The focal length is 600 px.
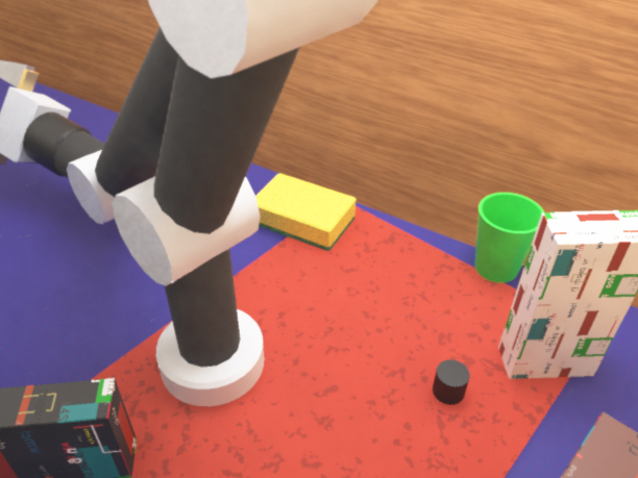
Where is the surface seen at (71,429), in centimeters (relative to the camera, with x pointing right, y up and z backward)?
(-18.4, -14.2, -44.8)

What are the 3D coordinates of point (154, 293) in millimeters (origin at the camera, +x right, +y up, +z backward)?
(-182, -60, -667)

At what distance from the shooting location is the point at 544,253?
491mm

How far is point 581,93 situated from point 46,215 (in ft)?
2.24

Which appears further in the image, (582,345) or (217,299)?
(582,345)

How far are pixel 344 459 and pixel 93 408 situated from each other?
0.21 metres

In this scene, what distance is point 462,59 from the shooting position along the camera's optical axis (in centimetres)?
79.2

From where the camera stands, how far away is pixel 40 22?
48.49 inches

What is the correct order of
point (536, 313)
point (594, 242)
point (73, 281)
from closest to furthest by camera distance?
point (594, 242)
point (536, 313)
point (73, 281)

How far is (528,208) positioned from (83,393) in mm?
482

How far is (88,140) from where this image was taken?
2.292 ft

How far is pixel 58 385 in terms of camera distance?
1.521ft

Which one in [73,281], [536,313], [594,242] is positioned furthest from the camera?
[73,281]

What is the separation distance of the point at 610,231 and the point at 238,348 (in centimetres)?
33.6

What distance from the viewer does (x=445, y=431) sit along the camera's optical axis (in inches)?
21.19

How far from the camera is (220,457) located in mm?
518

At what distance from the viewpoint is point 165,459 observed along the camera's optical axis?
1.693ft

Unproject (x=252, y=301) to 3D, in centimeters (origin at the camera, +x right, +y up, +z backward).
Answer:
(-7.2, -6.8, -65.5)

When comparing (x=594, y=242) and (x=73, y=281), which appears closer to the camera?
(x=594, y=242)

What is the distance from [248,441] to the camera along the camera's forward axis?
53.0 centimetres

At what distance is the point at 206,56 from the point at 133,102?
0.593 ft

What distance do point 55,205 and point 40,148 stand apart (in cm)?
10.6
